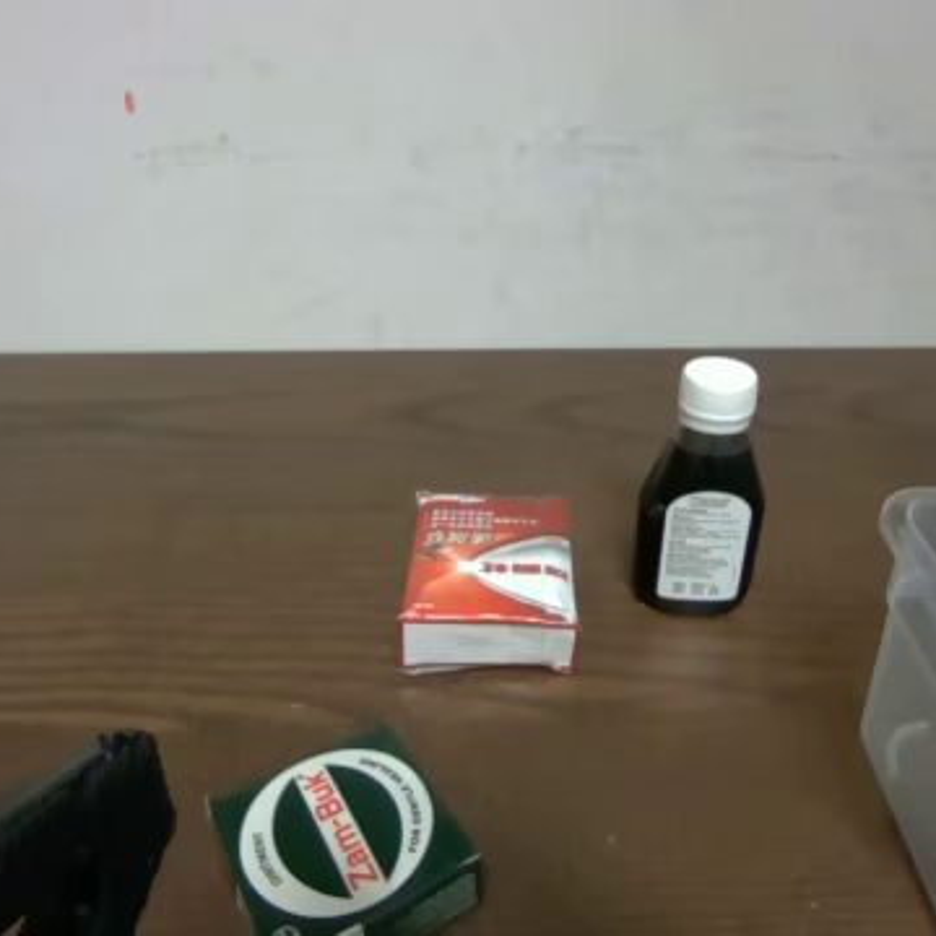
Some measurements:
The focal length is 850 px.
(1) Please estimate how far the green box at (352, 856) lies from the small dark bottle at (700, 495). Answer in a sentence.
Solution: I'd say 18.4 cm.
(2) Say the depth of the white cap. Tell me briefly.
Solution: Depth: 32.6 cm.
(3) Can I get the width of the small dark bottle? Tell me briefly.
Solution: Close to 4.8 cm.
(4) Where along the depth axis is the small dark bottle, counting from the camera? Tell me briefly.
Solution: Maybe 34.1 cm.
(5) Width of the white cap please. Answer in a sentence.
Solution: I'd put it at 2.9 cm.
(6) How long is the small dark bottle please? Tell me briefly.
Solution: 11.4 cm.
